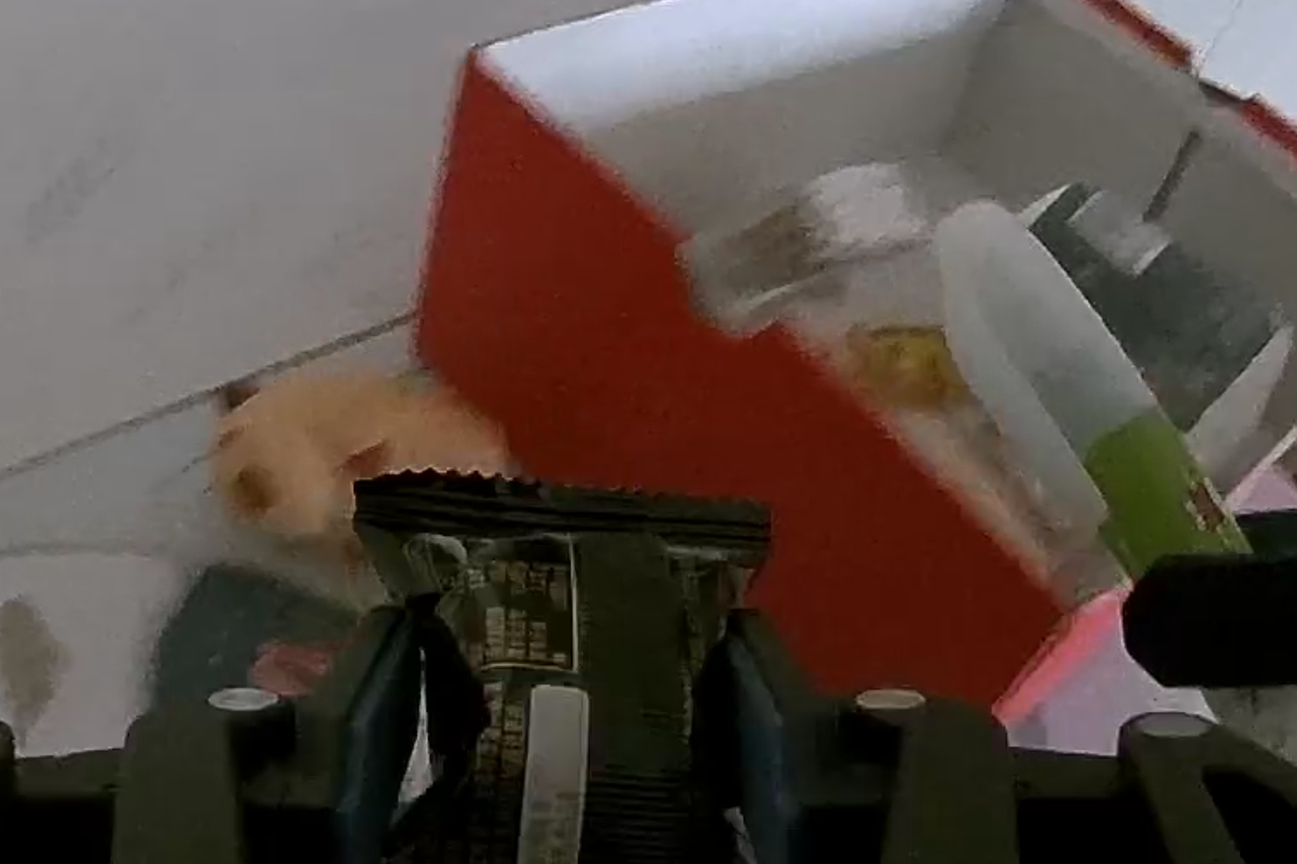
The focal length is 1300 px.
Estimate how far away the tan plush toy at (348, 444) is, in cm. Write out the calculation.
Real span ≈ 6.5 cm
Edges: (224, 497), (457, 398)
Span in pixels = √((457 - 224)² + (497 - 398)²) = 253 px
Distance from the camera = focal length · real span / span in pixels = 1300 · 6.5 / 253 = 33.4 cm
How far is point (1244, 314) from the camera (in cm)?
39.5
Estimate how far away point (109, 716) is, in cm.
29.3
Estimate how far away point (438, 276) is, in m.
0.38
